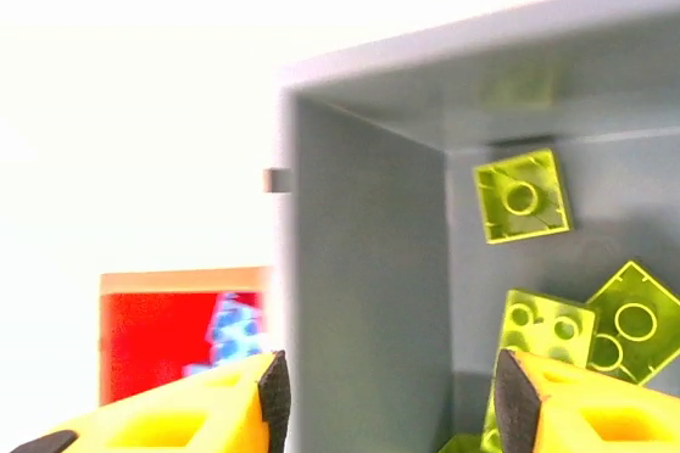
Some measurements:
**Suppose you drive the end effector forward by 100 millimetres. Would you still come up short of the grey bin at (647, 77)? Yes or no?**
no

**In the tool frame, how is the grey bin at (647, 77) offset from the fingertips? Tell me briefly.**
It's 67 millimetres right, 46 millimetres up and 58 millimetres forward.

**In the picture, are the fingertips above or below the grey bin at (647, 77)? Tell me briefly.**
The fingertips appear below the grey bin at (647, 77) in the picture.

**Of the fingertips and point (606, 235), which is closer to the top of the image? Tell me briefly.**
Point (606, 235) is closer to the top edge than the fingertips.

